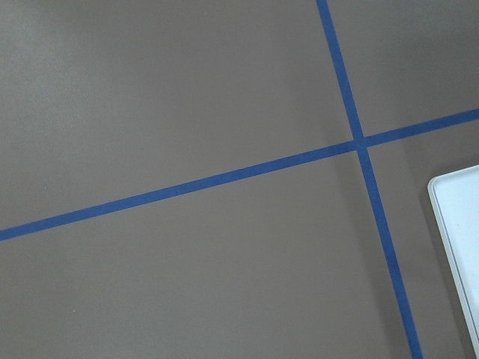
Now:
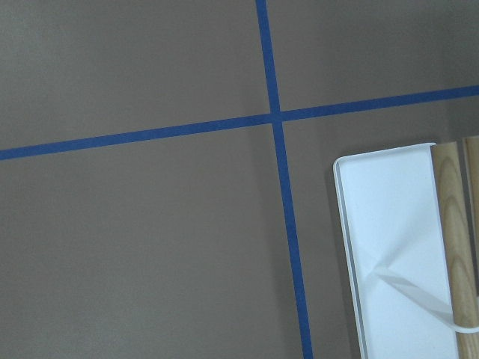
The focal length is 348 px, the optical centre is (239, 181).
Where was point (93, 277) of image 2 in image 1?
[188, 331]
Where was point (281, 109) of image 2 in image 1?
[364, 135]
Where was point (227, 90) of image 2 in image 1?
[306, 122]
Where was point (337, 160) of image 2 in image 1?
[431, 180]
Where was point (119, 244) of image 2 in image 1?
[212, 292]
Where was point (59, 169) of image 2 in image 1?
[144, 221]
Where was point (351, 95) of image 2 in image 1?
[435, 112]
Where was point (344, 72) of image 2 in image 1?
[425, 89]
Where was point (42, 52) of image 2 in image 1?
[117, 107]
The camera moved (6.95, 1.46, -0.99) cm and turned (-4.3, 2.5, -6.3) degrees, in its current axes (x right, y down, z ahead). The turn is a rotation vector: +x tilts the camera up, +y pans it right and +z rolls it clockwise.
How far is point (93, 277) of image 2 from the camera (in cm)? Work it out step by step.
Match in image 1: (188, 331)
Lens distortion: small
With the camera's turn undone = (188, 331) rotated by (4.3, -2.5, 6.3) degrees = (160, 295)
Shift in x = 160 - 93 = 67 px
Pixels from centre = 160 - 239 = -79 px
Depth = (focal length × move right - pixels from centre × move ahead) / shift = (348 × 6.95 - (-79) × (-0.99)) / 67 = (2418.6 - 78.21) / 67 = 2340.39 / 67 = 34.9 cm
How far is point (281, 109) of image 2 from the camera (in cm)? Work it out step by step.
Match in image 1: (364, 135)
Lens distortion: small
With the camera's turn undone = (364, 135) rotated by (4.3, -2.5, 6.3) degrees = (354, 122)
Shift in x = 354 - 281 = 73 px
Pixels from centre = 354 - 239 = 115 px
Depth = (focal length × move right - pixels from centre × move ahead) / shift = (348 × 6.95 - 115 × (-0.99)) / 73 = (2418.6 - (-113.85)) / 73 = 2532.45 / 73 = 34.7 cm
